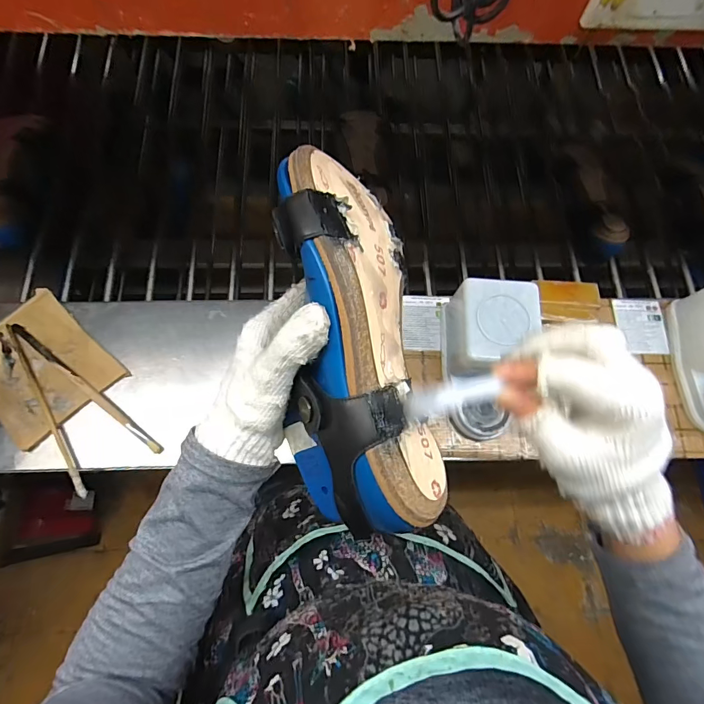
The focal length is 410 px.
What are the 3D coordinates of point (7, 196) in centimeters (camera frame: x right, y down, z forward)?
(-53.6, -24.2, 64.5)

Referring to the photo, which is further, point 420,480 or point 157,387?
point 157,387

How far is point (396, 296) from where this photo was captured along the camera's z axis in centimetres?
26.6

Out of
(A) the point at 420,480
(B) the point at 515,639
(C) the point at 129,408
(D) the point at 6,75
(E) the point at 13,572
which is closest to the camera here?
(B) the point at 515,639

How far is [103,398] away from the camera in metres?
0.561

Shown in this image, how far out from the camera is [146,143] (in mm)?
1072

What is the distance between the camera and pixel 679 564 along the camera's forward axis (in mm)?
265

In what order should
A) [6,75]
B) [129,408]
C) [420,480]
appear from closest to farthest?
[420,480]
[129,408]
[6,75]

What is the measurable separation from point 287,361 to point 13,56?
101.4cm

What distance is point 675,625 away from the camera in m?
0.266

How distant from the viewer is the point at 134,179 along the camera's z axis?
1008 mm

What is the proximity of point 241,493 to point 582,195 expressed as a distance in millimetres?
707

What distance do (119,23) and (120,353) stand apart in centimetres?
42.0

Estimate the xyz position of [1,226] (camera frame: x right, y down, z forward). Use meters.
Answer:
(-0.541, -0.193, 0.640)

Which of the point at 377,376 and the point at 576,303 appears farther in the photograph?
the point at 576,303

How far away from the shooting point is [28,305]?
595 millimetres

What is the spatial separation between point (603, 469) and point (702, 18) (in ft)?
0.949

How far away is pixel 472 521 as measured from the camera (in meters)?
1.328

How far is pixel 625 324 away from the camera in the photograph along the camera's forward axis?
0.624 m

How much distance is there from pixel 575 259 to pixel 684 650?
1.931 ft

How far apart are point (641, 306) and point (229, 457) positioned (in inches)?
25.79

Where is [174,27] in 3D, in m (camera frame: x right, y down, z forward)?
(-0.117, -0.213, 0.272)
